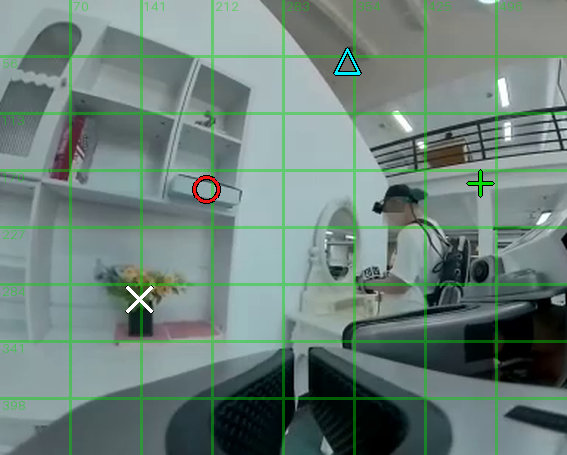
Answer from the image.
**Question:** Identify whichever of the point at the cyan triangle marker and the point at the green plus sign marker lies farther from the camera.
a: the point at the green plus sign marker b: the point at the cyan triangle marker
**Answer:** b

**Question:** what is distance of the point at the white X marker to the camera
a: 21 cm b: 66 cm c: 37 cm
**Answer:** b

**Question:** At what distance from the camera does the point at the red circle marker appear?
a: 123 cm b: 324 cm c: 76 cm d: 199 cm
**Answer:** c

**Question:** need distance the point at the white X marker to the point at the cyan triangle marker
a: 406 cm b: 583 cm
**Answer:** b

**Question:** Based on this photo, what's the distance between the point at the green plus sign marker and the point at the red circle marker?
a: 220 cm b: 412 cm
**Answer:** b

